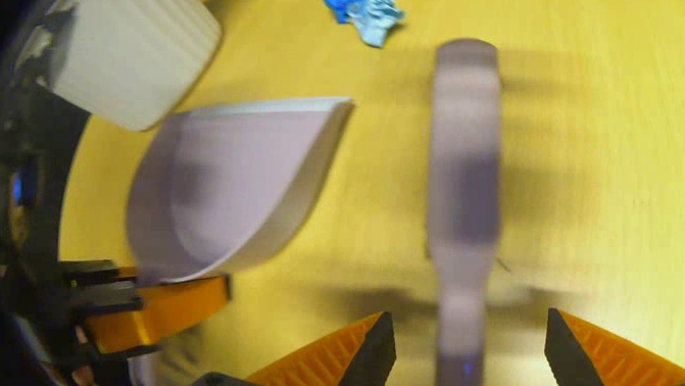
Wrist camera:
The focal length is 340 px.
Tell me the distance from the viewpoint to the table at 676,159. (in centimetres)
It's roughly 12.4 centimetres from the lens.
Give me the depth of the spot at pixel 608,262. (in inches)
That's 5.1 inches.
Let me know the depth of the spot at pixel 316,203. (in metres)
Roughly 0.221 metres.
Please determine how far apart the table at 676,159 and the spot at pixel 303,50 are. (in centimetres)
Looks like 32.6 centimetres.
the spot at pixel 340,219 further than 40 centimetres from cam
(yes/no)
no
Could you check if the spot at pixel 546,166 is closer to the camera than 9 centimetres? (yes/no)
no
